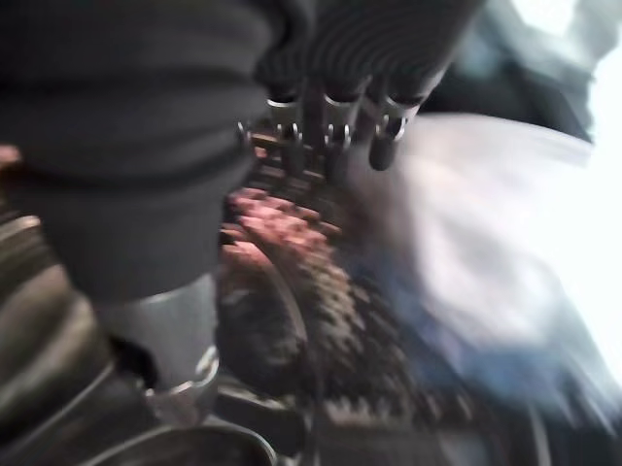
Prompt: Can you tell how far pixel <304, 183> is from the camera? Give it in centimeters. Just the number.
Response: 16.9

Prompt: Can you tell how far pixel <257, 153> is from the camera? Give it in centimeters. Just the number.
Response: 16.5

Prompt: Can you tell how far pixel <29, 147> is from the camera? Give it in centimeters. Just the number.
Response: 4.2

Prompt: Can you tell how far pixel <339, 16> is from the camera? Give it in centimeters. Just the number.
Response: 5.4

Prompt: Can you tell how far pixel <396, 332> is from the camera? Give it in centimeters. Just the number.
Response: 16.0

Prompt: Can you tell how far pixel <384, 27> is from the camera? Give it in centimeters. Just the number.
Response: 5.7

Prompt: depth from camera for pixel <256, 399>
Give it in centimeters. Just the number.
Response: 15.1

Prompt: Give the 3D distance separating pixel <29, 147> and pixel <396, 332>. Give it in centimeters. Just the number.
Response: 15.9

